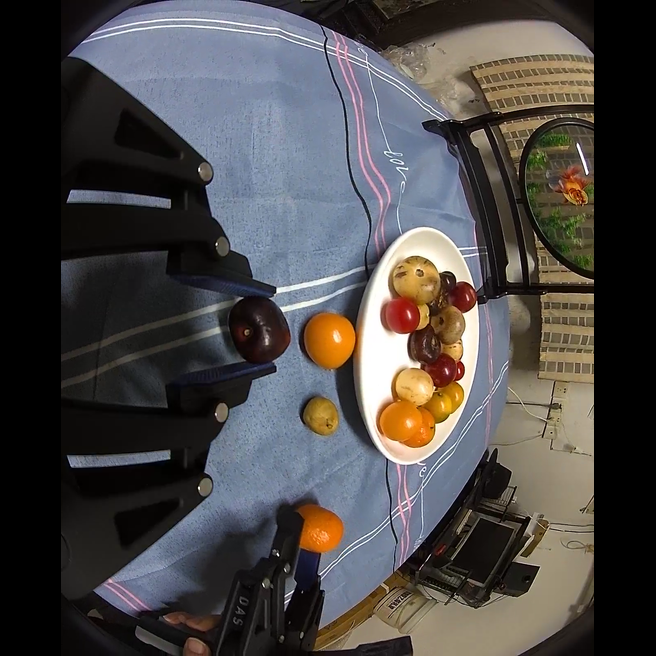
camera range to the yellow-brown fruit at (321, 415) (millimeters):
165
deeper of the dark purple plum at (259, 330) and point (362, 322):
point (362, 322)
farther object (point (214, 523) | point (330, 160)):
point (330, 160)
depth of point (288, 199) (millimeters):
164
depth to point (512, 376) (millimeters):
970
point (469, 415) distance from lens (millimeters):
396
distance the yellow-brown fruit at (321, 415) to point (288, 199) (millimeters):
155
